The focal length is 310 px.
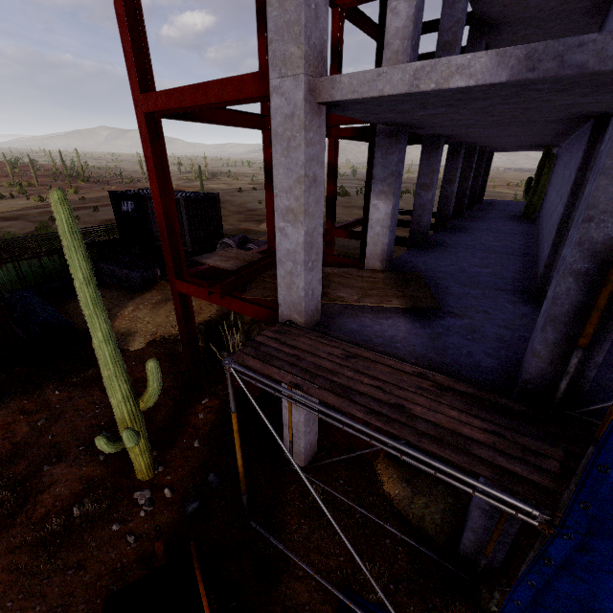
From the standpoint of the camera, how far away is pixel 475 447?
3.16 meters

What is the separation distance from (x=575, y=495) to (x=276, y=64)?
5.76 metres

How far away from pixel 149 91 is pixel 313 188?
4631 millimetres

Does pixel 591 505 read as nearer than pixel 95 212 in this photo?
Yes

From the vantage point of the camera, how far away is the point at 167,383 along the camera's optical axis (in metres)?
10.3

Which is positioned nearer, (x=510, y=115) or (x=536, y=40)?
(x=510, y=115)

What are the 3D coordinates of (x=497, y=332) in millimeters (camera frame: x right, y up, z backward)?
(3636, -501, -5832)

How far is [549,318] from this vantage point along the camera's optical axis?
3518mm

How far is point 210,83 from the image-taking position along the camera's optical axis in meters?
5.18

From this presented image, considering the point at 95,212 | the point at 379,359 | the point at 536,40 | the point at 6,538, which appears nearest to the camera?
the point at 379,359

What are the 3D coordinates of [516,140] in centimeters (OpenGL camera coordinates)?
(812, 642, -1184)

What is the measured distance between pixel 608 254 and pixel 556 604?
3309 mm

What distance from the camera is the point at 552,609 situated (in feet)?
9.21

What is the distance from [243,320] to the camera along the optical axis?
1407 cm

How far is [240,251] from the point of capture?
10.2 meters

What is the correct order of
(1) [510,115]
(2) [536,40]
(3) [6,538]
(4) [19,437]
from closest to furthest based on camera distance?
(1) [510,115] → (3) [6,538] → (4) [19,437] → (2) [536,40]

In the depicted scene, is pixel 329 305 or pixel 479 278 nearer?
pixel 329 305

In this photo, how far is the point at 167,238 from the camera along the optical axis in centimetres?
751

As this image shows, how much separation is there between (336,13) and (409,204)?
218 ft

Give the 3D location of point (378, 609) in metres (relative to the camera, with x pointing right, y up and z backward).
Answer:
(1.20, -5.01, -5.07)

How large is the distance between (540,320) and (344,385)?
2.59m

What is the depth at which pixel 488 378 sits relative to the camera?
15.1 ft

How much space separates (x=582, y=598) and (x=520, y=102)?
5.67 metres
